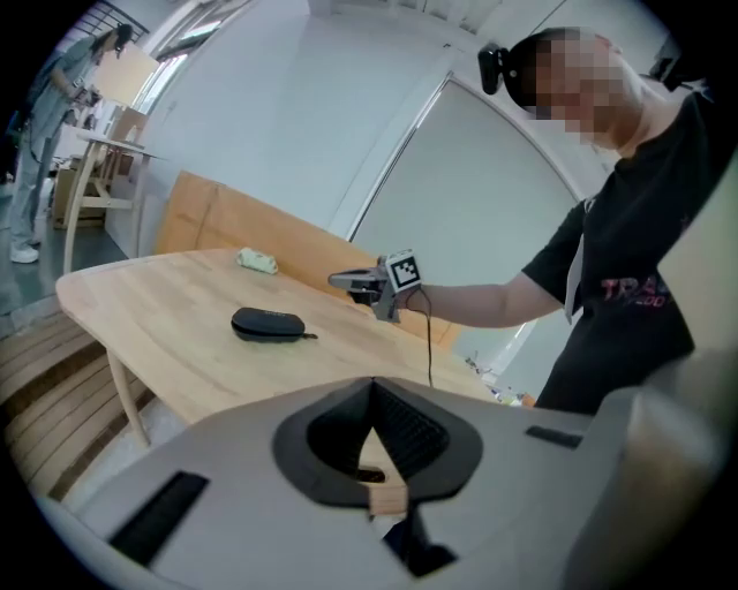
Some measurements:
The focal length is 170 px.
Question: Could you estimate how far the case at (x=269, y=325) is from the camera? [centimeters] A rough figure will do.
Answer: 34 cm.

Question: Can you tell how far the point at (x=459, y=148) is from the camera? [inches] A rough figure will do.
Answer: Roughly 34 in from the viewpoint.

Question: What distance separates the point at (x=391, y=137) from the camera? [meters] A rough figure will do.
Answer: About 0.70 m from the camera.

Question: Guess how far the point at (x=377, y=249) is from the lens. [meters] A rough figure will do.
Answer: That's 1.01 m.

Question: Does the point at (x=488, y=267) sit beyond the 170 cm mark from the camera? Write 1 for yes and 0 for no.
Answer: 0

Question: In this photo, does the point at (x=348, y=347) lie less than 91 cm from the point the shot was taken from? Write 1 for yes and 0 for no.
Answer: 1

